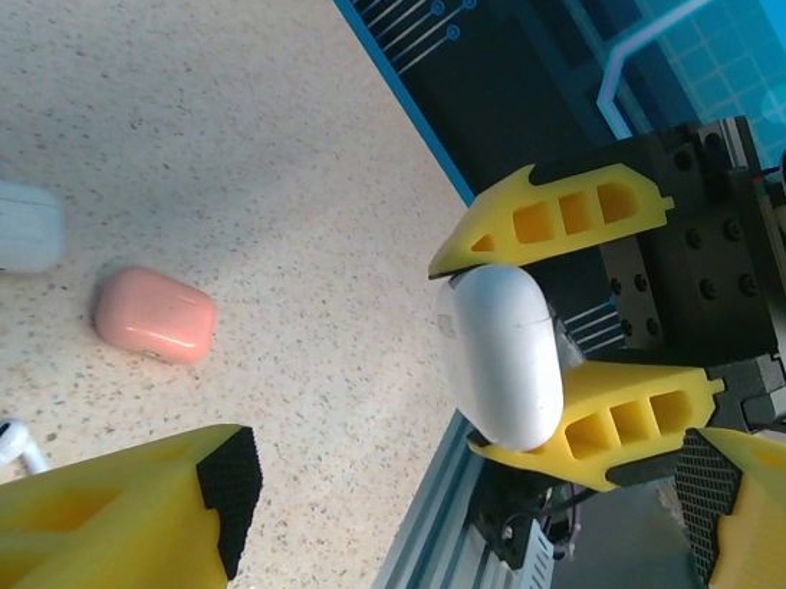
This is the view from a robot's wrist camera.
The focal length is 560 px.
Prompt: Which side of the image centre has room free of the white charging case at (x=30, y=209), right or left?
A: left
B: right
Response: B

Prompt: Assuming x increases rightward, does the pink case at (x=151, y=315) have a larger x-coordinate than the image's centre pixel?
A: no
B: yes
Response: A

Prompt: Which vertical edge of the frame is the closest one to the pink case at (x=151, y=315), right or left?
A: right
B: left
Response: B

